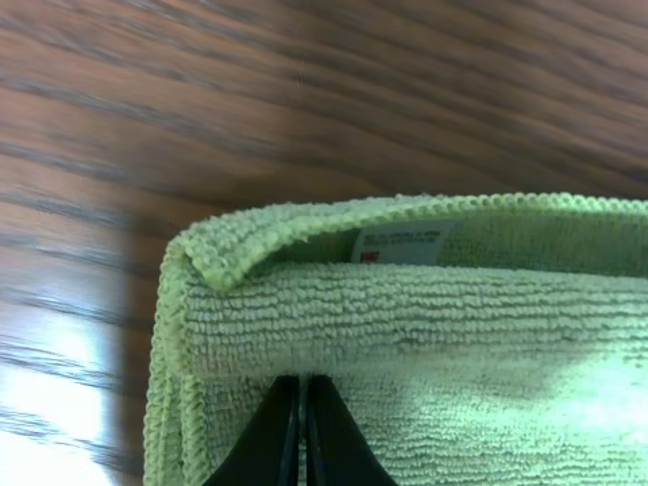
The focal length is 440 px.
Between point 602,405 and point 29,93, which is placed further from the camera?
point 602,405

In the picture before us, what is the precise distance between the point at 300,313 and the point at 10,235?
0.060 metres

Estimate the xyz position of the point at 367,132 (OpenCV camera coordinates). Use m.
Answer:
(0.009, -0.024, 0.097)

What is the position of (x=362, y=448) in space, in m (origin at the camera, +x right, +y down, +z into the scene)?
(0.005, 0.030, 0.063)

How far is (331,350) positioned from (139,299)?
0.042 m

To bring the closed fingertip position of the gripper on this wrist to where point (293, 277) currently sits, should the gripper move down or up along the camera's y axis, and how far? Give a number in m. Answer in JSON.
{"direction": "up", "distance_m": 0.027}

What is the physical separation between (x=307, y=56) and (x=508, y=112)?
0.049 m

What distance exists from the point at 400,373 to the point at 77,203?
0.075m

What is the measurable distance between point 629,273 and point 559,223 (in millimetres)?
27

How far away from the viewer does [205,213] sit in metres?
0.091

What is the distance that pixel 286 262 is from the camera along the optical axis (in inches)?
3.38

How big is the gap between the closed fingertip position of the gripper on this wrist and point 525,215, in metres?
0.064

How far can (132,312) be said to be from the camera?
90 millimetres

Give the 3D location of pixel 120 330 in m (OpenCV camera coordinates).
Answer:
(-0.043, 0.018, 0.090)

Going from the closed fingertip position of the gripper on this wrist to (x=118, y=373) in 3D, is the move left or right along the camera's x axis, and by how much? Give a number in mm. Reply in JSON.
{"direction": "left", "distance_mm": 37}

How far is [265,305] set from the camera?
3.20 inches

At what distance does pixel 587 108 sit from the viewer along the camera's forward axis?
10.9cm

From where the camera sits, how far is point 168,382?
8.7cm

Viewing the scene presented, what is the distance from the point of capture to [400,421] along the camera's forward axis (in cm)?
9.7

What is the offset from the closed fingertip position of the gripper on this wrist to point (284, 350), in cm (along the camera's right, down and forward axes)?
(-0.1, -1.4, -1.3)

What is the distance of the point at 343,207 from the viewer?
0.296 ft

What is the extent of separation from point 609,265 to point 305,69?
8.4 centimetres

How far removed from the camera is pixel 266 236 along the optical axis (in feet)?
0.264

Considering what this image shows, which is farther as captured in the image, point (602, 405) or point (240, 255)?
point (602, 405)
